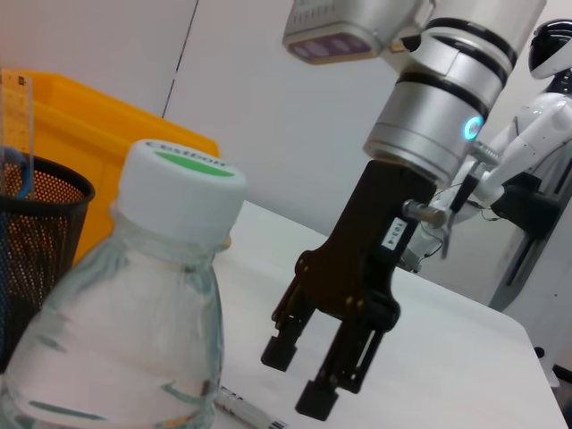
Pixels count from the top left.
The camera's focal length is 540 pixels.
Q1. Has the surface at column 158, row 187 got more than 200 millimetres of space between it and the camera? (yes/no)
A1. No

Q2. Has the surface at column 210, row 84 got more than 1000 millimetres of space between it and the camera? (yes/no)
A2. No

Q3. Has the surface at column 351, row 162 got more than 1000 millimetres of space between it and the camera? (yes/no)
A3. No

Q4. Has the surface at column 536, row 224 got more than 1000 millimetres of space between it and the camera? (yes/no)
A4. Yes

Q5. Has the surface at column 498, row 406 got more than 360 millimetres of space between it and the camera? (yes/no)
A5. Yes

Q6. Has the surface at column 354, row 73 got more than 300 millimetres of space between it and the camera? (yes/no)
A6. Yes

